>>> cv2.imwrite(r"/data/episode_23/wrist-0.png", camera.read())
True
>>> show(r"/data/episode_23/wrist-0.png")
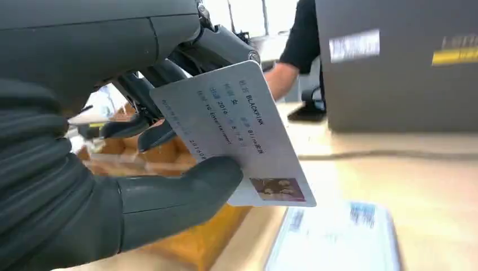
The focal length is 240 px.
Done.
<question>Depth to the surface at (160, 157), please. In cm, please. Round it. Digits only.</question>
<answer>30</answer>
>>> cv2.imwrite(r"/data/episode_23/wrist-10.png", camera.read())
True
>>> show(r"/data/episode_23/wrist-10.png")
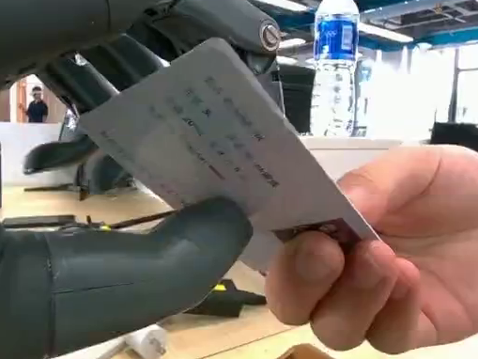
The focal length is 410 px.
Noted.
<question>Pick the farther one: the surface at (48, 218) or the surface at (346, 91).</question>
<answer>surface at (48, 218)</answer>
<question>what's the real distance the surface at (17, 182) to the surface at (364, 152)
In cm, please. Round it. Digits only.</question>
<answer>129</answer>
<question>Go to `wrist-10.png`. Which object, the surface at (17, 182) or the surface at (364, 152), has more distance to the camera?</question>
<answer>surface at (17, 182)</answer>
